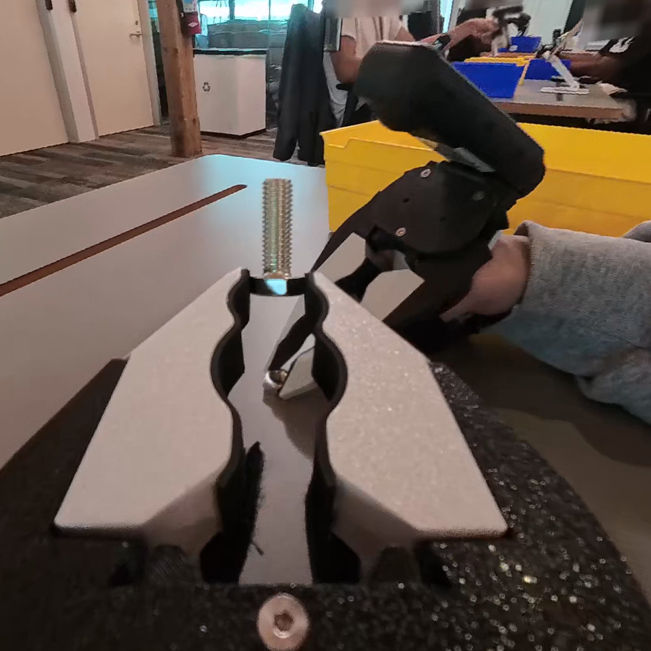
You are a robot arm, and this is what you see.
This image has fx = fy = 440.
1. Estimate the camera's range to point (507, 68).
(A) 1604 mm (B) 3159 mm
A
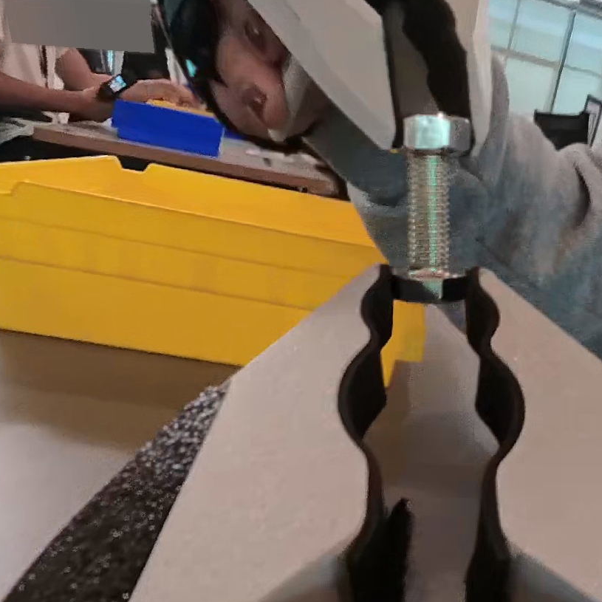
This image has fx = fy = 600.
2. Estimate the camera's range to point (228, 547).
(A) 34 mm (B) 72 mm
B
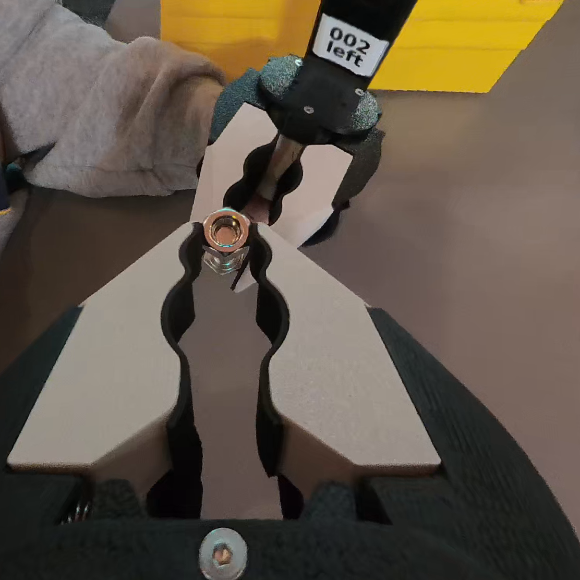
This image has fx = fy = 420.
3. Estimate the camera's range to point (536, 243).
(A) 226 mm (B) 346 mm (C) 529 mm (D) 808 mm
B
